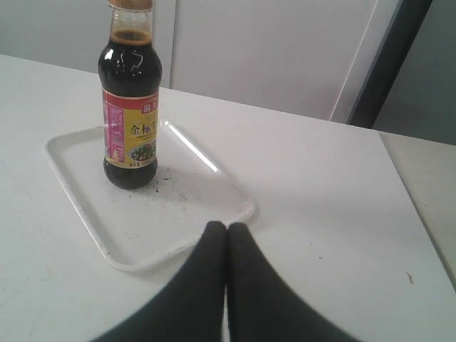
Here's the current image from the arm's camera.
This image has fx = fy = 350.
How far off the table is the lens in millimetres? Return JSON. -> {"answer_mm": 311}
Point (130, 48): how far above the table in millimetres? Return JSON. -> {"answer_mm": 180}
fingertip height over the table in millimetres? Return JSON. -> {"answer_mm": 216}
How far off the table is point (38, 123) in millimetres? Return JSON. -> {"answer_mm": 0}
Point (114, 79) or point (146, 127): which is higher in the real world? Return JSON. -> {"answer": "point (114, 79)"}
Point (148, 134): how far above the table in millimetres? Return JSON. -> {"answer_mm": 84}
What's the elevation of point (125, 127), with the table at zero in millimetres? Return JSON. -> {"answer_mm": 97}
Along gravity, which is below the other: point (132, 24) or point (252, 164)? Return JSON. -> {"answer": "point (252, 164)"}
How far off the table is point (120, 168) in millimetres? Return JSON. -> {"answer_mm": 38}
